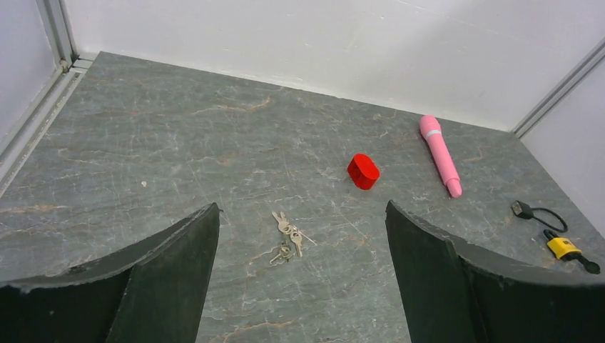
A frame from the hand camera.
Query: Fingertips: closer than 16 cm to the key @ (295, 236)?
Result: No.
